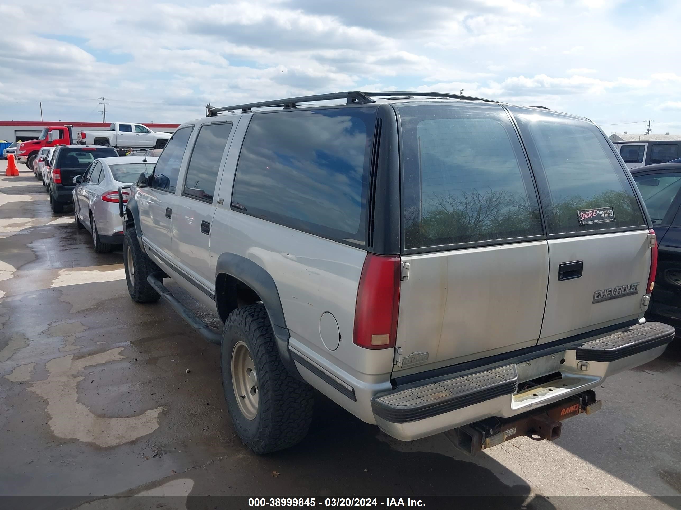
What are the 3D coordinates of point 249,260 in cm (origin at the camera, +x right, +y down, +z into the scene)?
(-55, 3, 322)

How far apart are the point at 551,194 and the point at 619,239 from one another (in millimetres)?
527

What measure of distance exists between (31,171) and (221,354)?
35.1 m

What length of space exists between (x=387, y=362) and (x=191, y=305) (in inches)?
180

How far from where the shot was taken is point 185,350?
16.7ft

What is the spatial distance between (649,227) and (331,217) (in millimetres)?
2002

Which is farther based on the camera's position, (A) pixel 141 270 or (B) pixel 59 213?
(B) pixel 59 213

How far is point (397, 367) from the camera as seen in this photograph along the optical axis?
238 cm

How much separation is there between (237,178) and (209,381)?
1807 mm

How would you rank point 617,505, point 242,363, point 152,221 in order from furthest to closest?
point 152,221 > point 242,363 > point 617,505

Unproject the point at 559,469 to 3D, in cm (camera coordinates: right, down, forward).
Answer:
(133, 131, 325)

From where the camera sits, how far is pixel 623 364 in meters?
2.93

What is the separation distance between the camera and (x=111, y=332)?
5.54 metres

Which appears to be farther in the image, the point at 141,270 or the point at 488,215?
the point at 141,270

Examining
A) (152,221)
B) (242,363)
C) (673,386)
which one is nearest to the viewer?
(242,363)

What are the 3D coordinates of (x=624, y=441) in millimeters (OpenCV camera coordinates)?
(1890, 1247, 3564)

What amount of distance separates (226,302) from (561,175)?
2.31 metres

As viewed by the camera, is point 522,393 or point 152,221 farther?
point 152,221

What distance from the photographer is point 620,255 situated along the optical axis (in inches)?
119

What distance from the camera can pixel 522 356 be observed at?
2.76 meters

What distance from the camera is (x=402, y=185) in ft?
7.88

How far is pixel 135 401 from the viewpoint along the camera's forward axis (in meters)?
4.07

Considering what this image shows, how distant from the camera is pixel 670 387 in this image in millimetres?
4379
